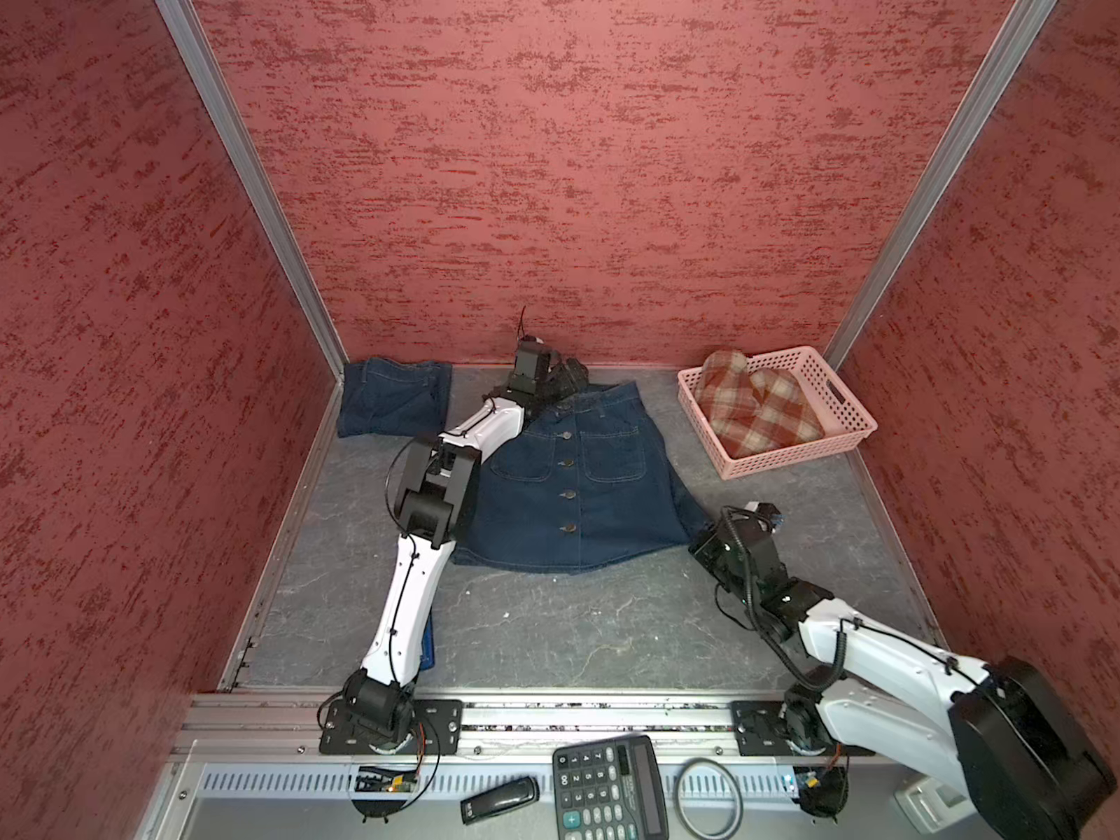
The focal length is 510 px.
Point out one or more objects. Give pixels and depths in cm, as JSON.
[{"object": "red cloth in basket", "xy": [747, 411], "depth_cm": 107.1}]
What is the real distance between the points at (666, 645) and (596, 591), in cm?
14.4
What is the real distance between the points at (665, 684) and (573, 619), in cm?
17.4
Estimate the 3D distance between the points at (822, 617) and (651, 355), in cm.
76.6
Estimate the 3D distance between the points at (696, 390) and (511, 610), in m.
0.617
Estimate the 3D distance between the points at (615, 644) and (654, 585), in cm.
12.6
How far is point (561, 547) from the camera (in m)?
0.917
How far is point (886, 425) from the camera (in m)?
1.058
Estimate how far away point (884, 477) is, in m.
1.069
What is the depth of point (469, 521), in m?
0.688
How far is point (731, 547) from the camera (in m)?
0.684
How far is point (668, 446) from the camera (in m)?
1.092
